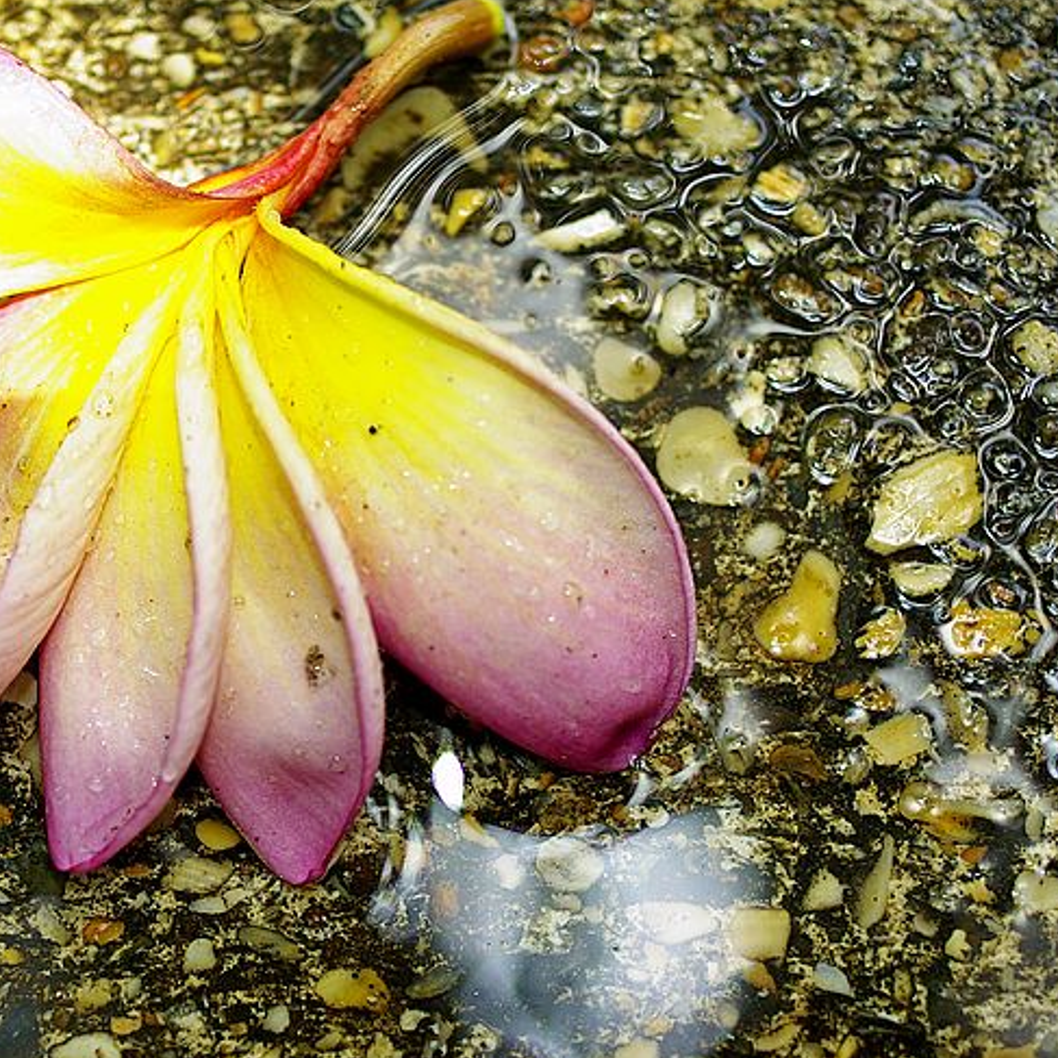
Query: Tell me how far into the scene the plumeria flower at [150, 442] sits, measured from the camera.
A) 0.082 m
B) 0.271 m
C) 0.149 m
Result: C
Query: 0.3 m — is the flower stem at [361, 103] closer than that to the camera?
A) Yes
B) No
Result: A
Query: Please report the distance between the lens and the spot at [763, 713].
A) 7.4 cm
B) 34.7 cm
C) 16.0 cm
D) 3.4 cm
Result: C
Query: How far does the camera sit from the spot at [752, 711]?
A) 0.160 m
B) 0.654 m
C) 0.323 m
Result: A
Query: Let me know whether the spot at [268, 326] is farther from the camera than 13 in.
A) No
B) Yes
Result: A
